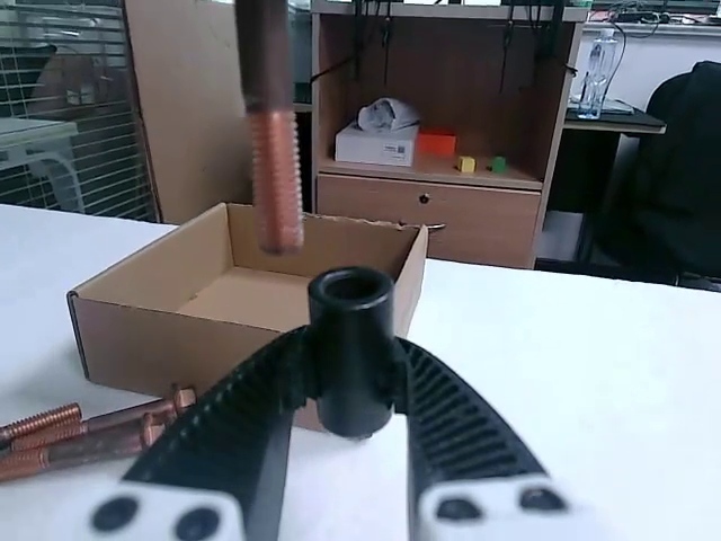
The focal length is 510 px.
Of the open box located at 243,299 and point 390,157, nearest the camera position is the open box located at 243,299.
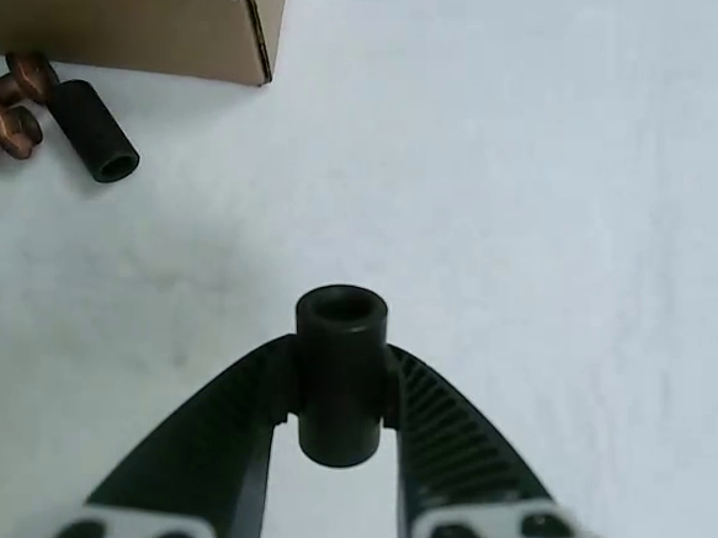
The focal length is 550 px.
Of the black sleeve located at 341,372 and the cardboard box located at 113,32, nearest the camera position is the black sleeve.
